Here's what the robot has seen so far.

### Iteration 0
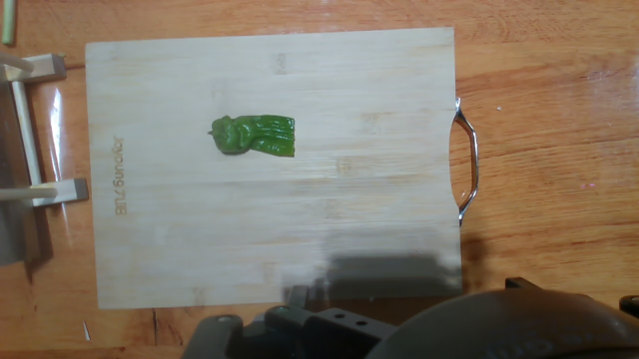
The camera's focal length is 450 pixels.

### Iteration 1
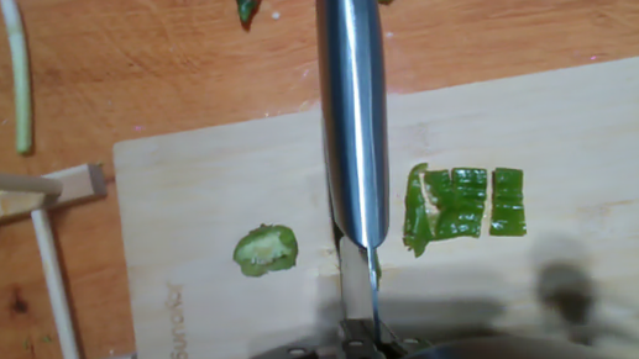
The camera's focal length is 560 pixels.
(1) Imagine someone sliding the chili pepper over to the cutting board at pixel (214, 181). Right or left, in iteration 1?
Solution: Left.
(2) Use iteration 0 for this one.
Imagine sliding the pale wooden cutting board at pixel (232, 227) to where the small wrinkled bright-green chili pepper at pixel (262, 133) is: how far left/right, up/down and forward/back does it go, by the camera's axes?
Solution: Right by 0.030 m, up by 0.085 m, back by 0.013 m.
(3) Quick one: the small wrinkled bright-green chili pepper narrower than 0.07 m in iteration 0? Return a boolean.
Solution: True
